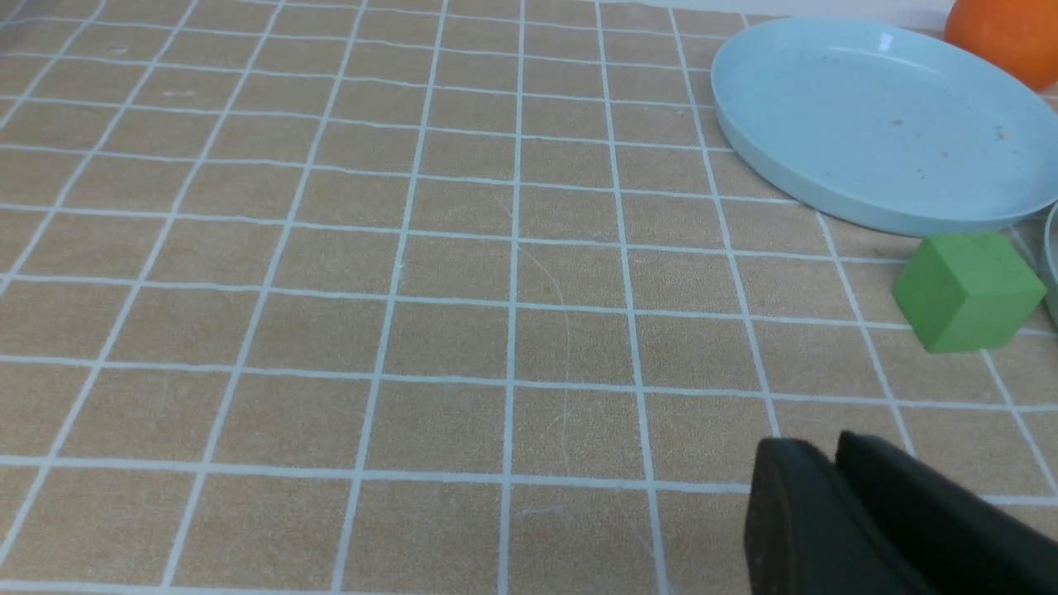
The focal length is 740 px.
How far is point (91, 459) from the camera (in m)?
0.217
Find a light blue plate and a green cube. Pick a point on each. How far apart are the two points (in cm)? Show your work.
Light blue plate: at (876, 121), depth ≈ 40.0 cm
Green cube: at (968, 292), depth ≈ 26.7 cm
Offset across the image ≈ 9.8 cm
Depth offset = 40.0 - 26.7 = 13.3 cm
Total distance = √(offset across the image² + depth offset²) = √(9.8² + 13.3²) = 16.5 cm
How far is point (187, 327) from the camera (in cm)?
25.4
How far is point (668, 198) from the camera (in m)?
0.339
